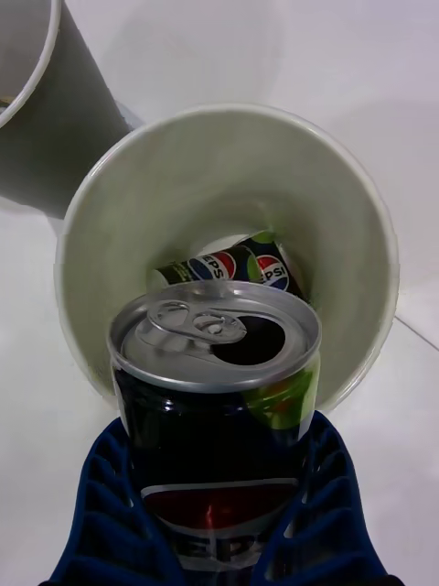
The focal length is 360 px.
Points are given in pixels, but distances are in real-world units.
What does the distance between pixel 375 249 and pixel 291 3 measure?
429mm

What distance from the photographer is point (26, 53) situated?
359 millimetres

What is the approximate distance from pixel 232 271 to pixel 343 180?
5.95 inches

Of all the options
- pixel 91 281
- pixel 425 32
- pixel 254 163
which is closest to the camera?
pixel 91 281

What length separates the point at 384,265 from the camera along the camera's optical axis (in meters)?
0.205

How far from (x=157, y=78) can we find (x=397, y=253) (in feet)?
1.391

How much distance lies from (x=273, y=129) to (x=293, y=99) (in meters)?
0.269

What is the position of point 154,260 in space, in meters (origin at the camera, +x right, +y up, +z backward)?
(-0.061, 0.035, -0.356)

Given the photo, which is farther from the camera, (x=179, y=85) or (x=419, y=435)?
(x=179, y=85)

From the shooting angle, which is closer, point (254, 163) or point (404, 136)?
point (254, 163)

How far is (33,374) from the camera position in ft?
1.517

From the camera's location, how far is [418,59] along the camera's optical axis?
1.435ft

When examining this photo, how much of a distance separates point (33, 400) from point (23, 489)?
11.1cm

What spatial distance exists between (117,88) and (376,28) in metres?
0.342

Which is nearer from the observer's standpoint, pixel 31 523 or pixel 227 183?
pixel 227 183

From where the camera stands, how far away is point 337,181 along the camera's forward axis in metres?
0.236

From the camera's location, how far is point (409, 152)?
42.9 centimetres

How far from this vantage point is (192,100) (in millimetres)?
468

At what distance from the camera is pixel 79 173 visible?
1.192 ft

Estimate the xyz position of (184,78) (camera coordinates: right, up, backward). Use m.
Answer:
(-0.042, 0.288, -0.471)

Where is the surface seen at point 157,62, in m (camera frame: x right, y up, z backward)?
(-0.078, 0.313, -0.478)

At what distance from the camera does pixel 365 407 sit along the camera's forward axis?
0.409m

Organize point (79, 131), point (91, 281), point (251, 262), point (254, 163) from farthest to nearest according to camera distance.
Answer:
point (251, 262), point (79, 131), point (254, 163), point (91, 281)
